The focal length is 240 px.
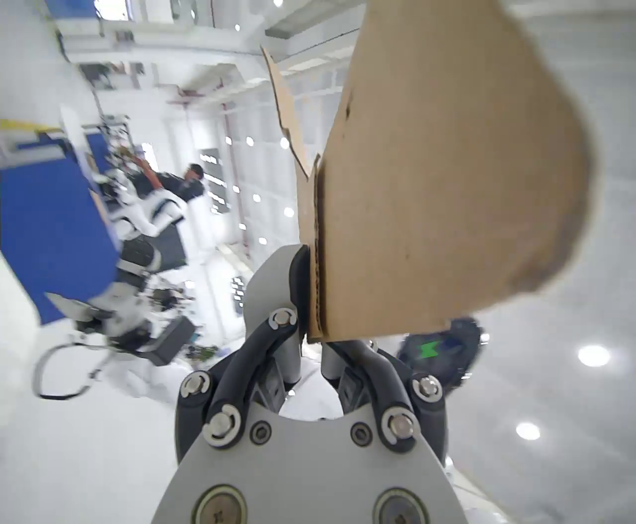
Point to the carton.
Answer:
[438,188]

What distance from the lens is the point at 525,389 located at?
3.868 m

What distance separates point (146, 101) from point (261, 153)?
319.0 centimetres

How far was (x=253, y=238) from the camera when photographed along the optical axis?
8.338 meters

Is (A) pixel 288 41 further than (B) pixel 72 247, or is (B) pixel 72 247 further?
(A) pixel 288 41

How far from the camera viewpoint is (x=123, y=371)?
376 millimetres

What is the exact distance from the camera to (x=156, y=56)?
15.060 ft

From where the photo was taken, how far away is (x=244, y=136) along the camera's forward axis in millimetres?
7395

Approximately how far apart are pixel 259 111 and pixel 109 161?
604.5cm

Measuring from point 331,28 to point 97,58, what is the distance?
457.8 centimetres

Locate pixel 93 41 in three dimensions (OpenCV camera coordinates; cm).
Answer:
(-393.3, -413.5, 377.7)

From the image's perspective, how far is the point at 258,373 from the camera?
0.251ft

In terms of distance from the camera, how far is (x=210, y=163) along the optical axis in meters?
7.659

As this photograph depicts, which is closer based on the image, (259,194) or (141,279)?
(141,279)

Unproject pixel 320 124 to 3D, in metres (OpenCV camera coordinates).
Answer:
(0.279, -3.746, 6.090)

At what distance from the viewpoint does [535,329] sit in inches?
145.53

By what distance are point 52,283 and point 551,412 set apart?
630.2cm

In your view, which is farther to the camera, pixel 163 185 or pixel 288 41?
pixel 288 41
